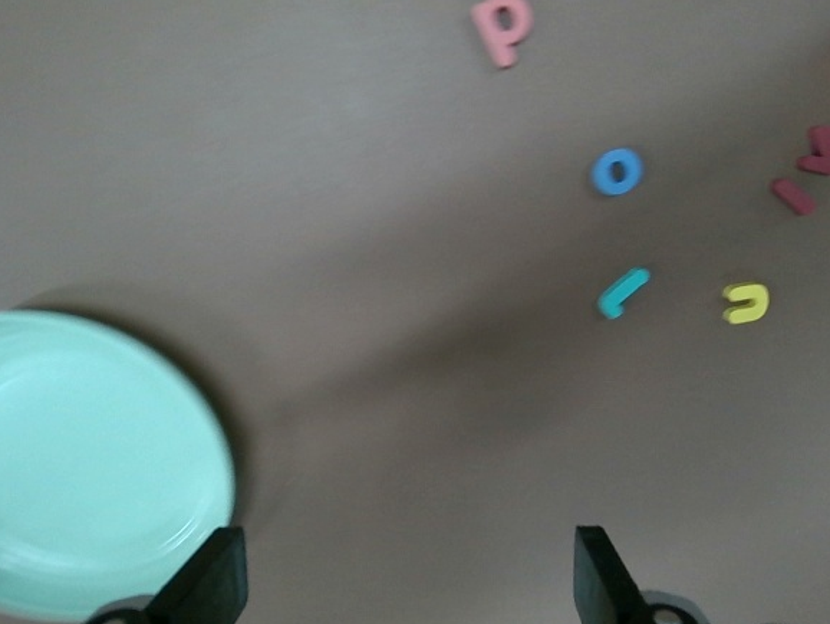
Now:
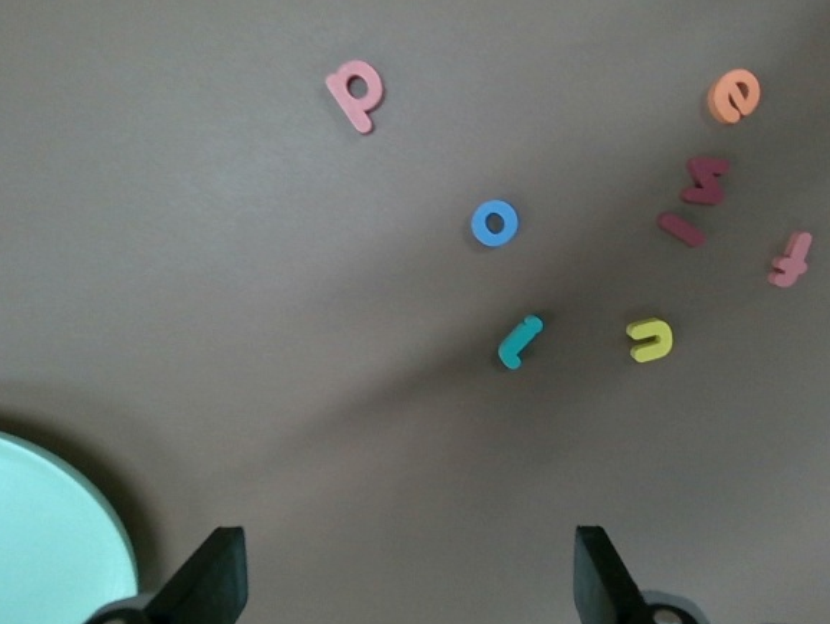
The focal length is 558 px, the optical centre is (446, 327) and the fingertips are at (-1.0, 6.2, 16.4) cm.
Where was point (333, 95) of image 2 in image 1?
[477, 25]
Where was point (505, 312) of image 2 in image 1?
[613, 261]
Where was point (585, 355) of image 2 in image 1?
[681, 312]
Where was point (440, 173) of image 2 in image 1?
[570, 116]
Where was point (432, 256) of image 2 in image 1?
[551, 199]
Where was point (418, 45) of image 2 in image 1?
out of view
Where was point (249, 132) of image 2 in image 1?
[387, 55]
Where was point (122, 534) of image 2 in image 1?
[220, 433]
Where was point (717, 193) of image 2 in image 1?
out of view
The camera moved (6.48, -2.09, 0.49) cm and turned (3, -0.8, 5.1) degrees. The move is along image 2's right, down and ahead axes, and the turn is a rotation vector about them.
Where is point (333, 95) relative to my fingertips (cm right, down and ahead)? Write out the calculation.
In image 1: (477, 25)
Lens distortion: small
With the camera's turn undone = (477, 25) rotated by (-3, 0.8, -5.1) degrees = (459, 60)
Disparity in x = 459 - 333 = 126 px
Pixels from centre = 459 - 446 = 13 px
Depth = (focal length * move right - pixels from centre * move ahead) / disparity = (558 * 6.48 - 13 * 0.49) / 126 = (3615.84 - 6.37) / 126 = 3609.47 / 126 = 28.6 cm
Right of the camera = (x - centre x) * depth / focal length = (333 - 446) * 28.6 / 558 = -5.8 cm
Down from the camera = (y - centre y) * depth / focal length = (95 - 327) * 28.6 / 558 = -11.9 cm
From the fingertips = (right, down, depth) - fingertips = (-5.8, -11.9, 28.6) - (-1.0, 6.2, 16.4) = (-4.8, -18.1, 12.2) cm
If I closed now, would that point be between the fingertips? no
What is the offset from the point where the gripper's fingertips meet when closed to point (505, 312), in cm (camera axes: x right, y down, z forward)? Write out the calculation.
In image 1: (613, 261)
Lens distortion: small
With the camera's turn undone = (613, 261) rotated by (-3, 0.8, -5.1) degrees = (615, 275)
Disparity in x = 615 - 505 = 110 px
Pixels from centre = 615 - 446 = 169 px
Depth = (focal length * move right - pixels from centre * move ahead) / disparity = (558 * 6.48 - 169 * 0.49) / 110 = (3615.84 - 82.81) / 110 = 3533.03 / 110 = 32.1 cm
Right of the camera = (x - centre x) * depth / focal length = (505 - 446) * 32.1 / 558 = 3.4 cm
Down from the camera = (y - centre y) * depth / focal length = (312 - 327) * 32.1 / 558 = -0.9 cm
From the fingertips = (right, down, depth) - fingertips = (3.4, -0.9, 32.1) - (-1.0, 6.2, 16.4) = (4.4, -7.1, 15.7) cm
If I closed now, would that point be between the fingertips? no
